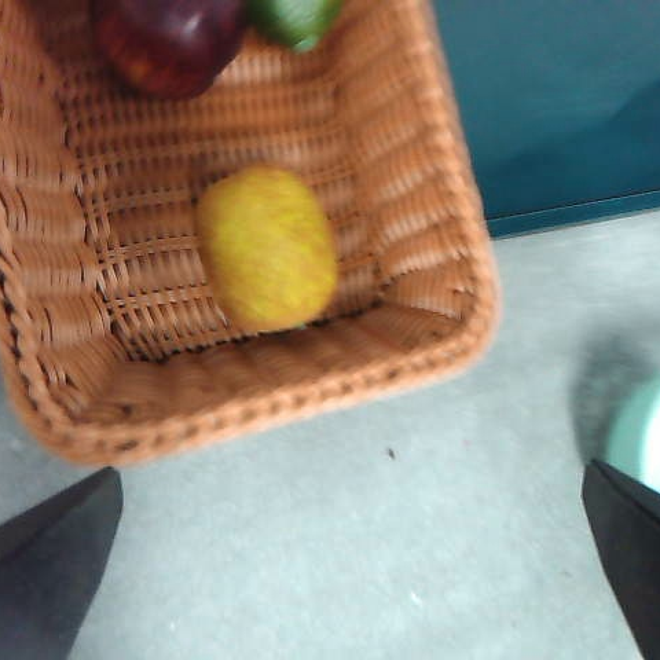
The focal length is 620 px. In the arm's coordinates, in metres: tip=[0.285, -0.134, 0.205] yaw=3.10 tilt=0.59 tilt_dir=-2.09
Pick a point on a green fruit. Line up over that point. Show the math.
Green fruit: at (294, 24)
Going straight down, the gripper lands at: (247, 452)
Gap right in the picture ≈ 0.012 m
Gap up in the picture ≈ 0.188 m
Picture right, in the arm's axes = (cos(yaw), sin(yaw)) = (cos(3.10), sin(3.10)) = (-0.999, 0.042)
Picture up, in the arm's axes = (-sin(yaw), cos(yaw)) = (-0.042, -0.999)
Move = gap right × picture right + gap up × picture up = 0.012 × (-0.999, 0.042) + 0.188 × (-0.042, -0.999) = (-0.020, -0.187) m
Target = tip + move = (0.285, -0.134) + (-0.020, -0.187) = (0.265, -0.321) m
Length of the move = √((-0.020)² + (-0.187)²) = 0.188 m
Lined up to begin with (within 0.02 m)? 0.188 ≥ 0.02, so no
